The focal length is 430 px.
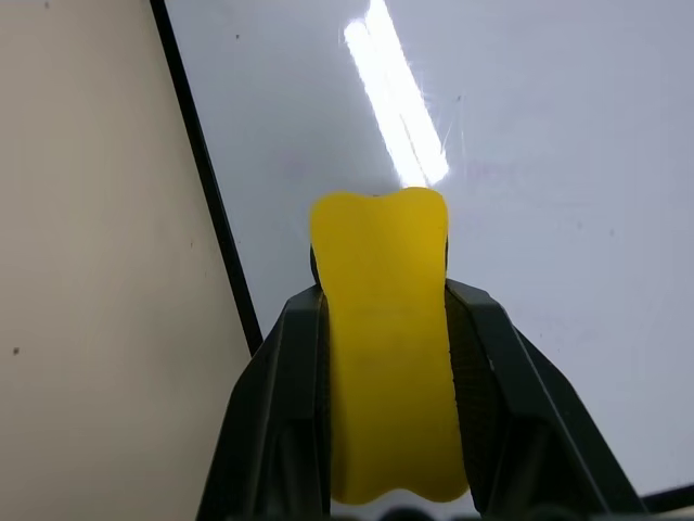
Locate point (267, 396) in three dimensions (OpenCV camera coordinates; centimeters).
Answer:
(-1.1, 2.1, 6.5)

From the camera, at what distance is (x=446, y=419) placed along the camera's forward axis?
0.080 metres

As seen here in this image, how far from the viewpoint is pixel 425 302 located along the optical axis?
0.286 feet

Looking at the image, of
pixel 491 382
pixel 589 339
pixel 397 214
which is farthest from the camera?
pixel 589 339

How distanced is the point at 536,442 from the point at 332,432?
3.5 cm

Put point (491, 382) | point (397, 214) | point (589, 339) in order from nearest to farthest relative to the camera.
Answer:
point (491, 382) → point (397, 214) → point (589, 339)

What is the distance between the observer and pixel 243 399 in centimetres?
6.6

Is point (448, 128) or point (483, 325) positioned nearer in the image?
point (483, 325)

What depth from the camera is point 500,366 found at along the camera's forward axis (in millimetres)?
66

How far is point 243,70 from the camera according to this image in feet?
0.428

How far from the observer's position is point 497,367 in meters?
0.066

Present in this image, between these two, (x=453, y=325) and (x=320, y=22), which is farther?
(x=320, y=22)

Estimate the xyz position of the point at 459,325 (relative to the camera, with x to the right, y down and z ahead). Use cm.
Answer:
(2.2, 1.2, 7.9)

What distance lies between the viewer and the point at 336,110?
5.13 inches

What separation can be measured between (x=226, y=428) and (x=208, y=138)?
96 mm

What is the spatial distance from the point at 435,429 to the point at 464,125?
0.295 feet

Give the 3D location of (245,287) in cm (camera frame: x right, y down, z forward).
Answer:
(-2.9, 0.8, 13.1)

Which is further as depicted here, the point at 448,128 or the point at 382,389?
the point at 448,128

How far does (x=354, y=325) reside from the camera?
86 millimetres

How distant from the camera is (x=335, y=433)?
3.16 inches

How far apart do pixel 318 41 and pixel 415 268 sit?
83mm

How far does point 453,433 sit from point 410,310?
0.080 feet

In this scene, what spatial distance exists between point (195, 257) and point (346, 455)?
7.6 cm
